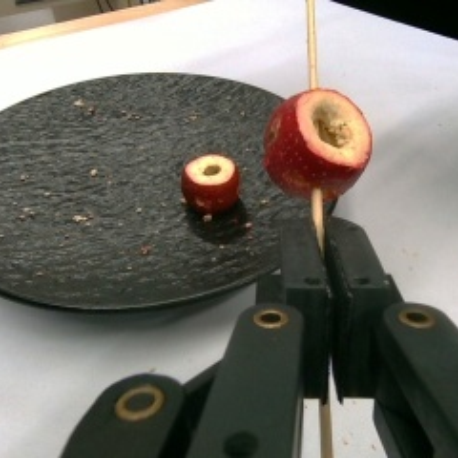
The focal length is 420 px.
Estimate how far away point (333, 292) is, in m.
0.09
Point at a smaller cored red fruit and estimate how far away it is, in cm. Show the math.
Location: (210, 182)
Edge pixels: (185, 199), (238, 168)
Apparent span = sqrt((238 - 185)^2 + (199 - 168)^2) = 61 px
True span: about 3.1 cm
Distance = focal length * true span / apparent span = 420 * 3.1 / 61 = 21.3 cm
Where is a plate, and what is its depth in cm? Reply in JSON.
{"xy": [63, 220], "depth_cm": 20.2}
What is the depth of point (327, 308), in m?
0.08
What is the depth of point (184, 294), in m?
0.16
